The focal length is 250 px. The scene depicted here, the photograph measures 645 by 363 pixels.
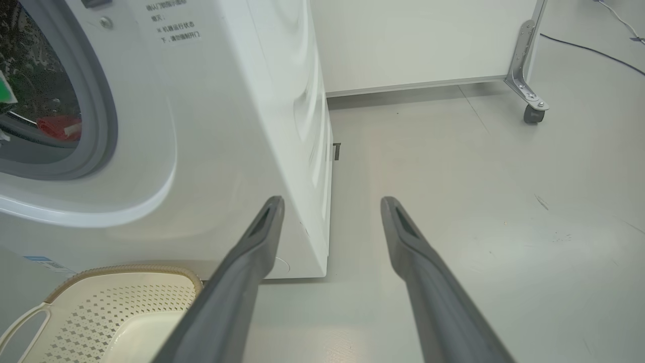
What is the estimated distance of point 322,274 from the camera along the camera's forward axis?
1.462 ft

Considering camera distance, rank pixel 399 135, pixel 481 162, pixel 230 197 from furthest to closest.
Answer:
pixel 399 135 > pixel 481 162 > pixel 230 197

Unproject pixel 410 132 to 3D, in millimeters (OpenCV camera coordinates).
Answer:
(269, -199, 753)

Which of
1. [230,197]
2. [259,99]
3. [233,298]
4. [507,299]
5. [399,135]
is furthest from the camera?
[399,135]

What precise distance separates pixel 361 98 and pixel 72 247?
2.946 ft

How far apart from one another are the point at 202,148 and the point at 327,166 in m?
0.388

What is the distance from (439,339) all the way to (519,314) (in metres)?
0.461

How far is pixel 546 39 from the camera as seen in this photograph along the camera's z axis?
105.2 cm

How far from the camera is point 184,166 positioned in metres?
0.257

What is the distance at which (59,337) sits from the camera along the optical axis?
0.370m

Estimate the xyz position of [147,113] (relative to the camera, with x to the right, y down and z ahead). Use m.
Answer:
(-0.167, -0.081, 0.234)

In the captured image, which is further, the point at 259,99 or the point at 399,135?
the point at 399,135

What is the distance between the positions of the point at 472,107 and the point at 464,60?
14.5 cm

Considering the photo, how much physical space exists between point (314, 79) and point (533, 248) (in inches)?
21.38

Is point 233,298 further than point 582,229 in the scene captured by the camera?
No

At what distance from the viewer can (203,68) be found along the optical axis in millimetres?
186

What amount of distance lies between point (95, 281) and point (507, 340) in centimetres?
66.3

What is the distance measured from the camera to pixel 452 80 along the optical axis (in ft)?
2.527

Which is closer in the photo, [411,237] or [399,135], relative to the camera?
[411,237]

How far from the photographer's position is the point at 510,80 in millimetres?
743

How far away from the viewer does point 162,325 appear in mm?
459

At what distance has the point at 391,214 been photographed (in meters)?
0.104

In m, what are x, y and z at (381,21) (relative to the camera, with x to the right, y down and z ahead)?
(0.160, -0.474, 0.661)
